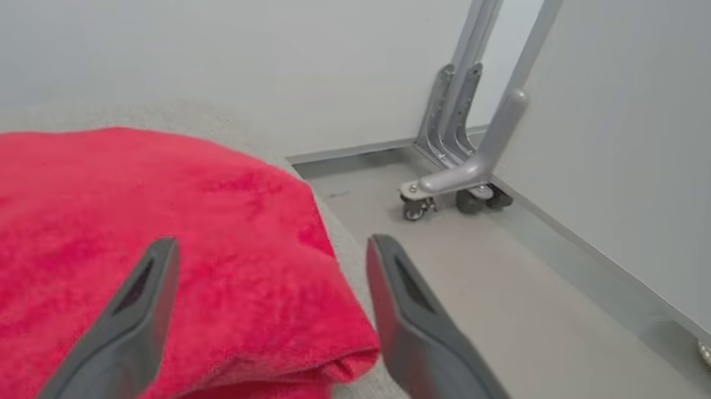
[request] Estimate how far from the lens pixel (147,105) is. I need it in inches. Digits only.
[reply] 16.2
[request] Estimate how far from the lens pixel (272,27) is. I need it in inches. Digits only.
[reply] 27.5
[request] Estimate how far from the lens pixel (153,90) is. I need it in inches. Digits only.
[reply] 25.5
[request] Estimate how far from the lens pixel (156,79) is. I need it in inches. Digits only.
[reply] 25.2
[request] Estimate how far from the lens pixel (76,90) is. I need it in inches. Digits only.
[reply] 23.0
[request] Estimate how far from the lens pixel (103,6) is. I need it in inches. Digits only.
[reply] 21.6
